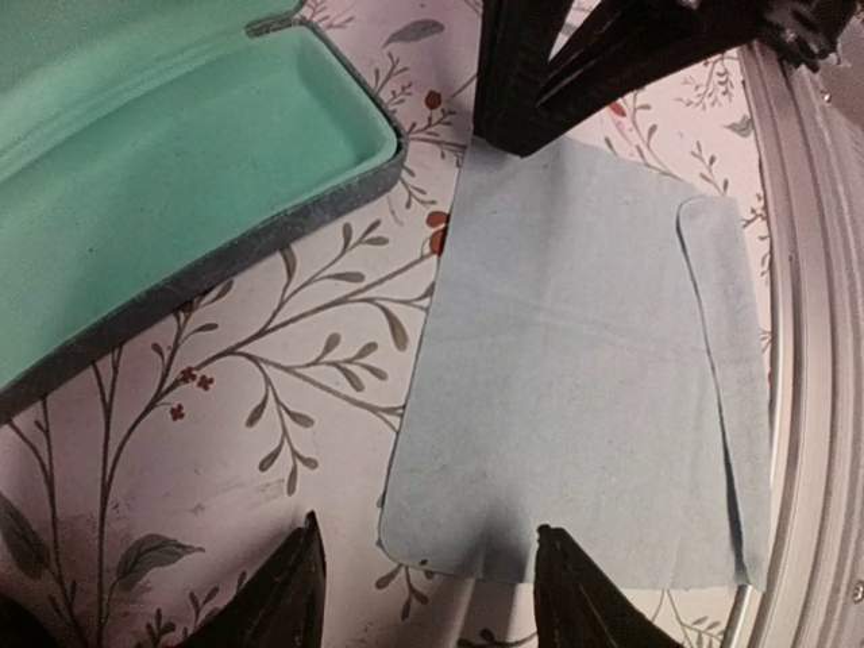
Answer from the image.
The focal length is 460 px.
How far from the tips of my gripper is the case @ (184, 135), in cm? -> 13.1 centimeters
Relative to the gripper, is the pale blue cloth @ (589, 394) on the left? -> no
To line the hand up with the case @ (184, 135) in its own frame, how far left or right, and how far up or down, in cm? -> left 7.3 centimeters; up 8.6 centimeters
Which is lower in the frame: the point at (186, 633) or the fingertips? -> the point at (186, 633)
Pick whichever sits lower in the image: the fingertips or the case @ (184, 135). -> the fingertips
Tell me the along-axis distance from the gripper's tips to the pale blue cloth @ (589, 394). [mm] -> 35 millimeters
